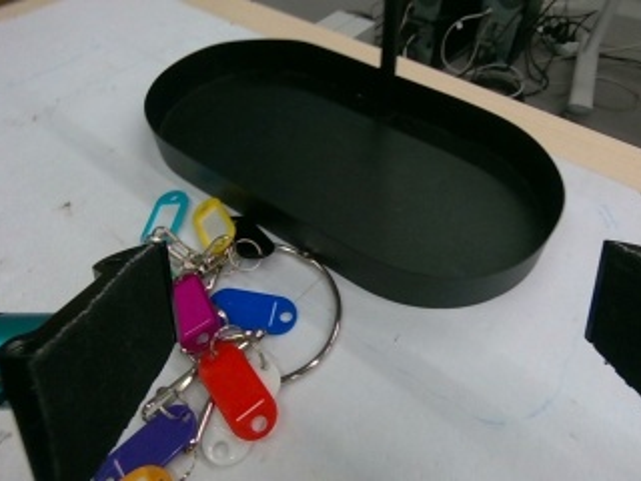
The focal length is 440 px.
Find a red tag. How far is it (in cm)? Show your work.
Location: (245, 401)
Edge pixels: (213, 353), (265, 434)
Apparent size = √((265 - 213)² + (434 - 353)²) = 96 px
Physical size ≈ 4.3 cm
Depth = focal length × physical size / apparent size = 440 × 4.3 / 96 = 19.7 cm
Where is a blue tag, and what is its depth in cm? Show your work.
Location: (255, 311)
Edge pixels: (217, 305), (294, 318)
Apparent size = √((294 - 217)² + (318 - 305)²) = 78 px
Physical size ≈ 4.1 cm
Depth = focal length × physical size / apparent size = 440 × 4.1 / 78 = 23.1 cm
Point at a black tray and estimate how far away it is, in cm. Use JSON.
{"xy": [389, 175], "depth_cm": 30.1}
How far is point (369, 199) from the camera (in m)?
0.287
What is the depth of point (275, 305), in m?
0.231
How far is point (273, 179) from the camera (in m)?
0.298
